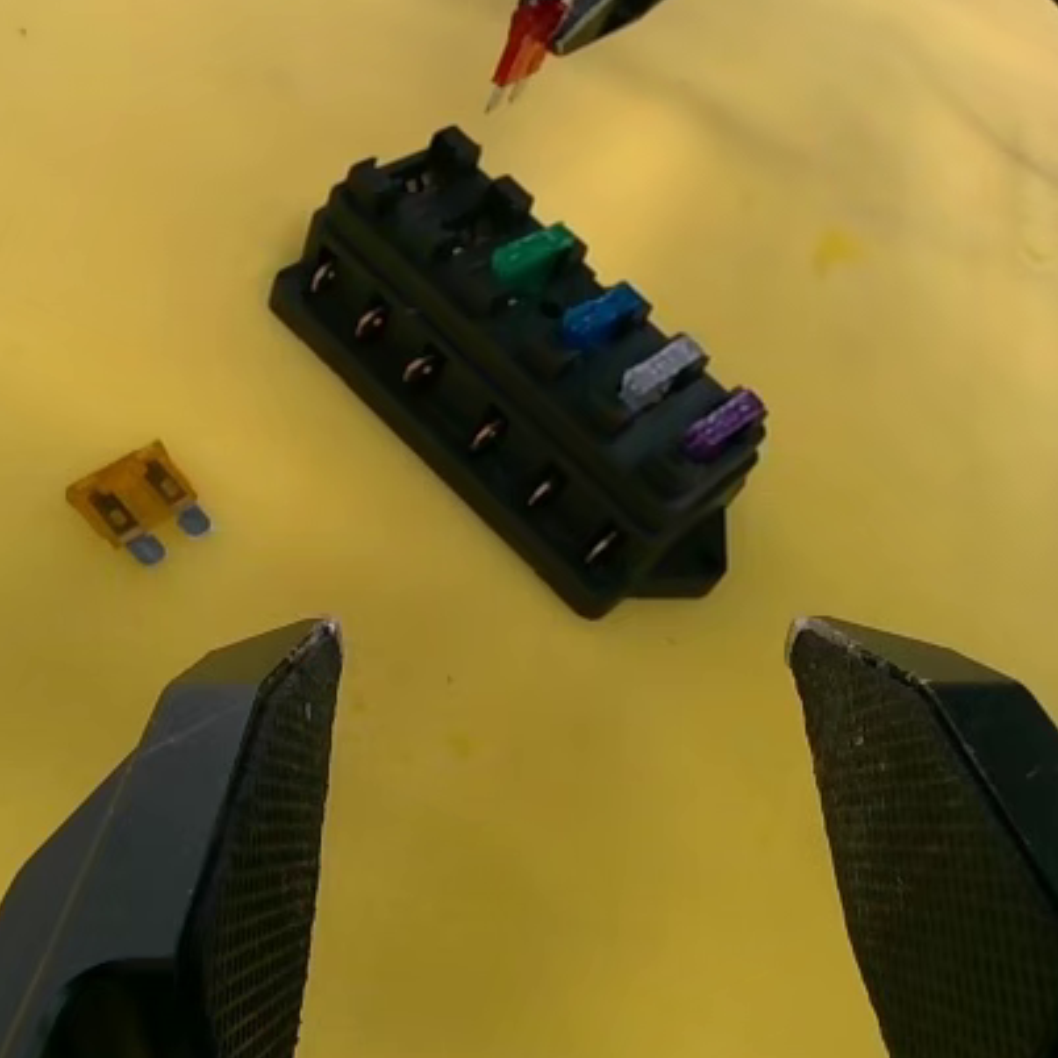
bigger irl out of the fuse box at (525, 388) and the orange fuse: the fuse box
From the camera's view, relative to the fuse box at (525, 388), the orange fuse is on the left.
